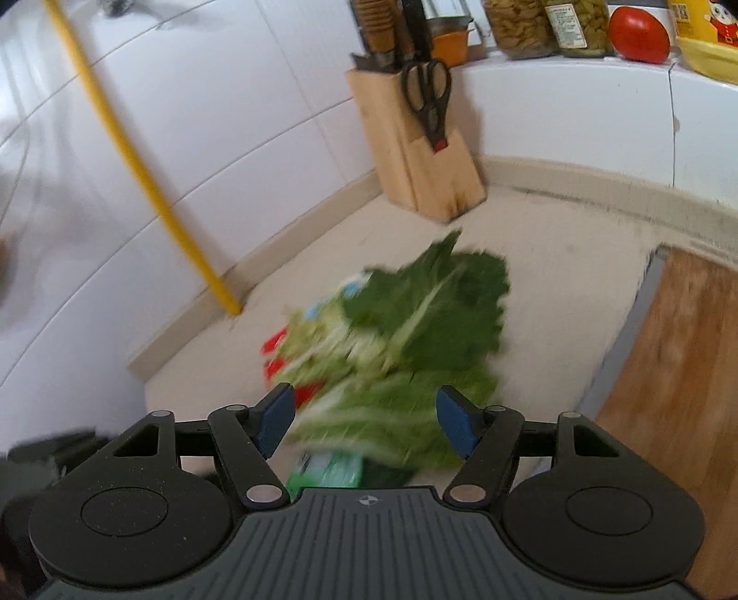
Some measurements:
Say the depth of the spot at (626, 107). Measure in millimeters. Looks like 237 mm.
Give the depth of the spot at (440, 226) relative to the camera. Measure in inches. Around 16.7 in.
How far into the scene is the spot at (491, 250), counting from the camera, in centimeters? It's roughly 35.4 cm from the lens.
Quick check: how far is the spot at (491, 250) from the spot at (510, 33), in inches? Roughly 11.2 in in a straight line.
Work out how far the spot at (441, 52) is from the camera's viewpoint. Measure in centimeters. It's 38.3 cm away.
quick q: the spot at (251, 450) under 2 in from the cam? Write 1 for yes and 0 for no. 0
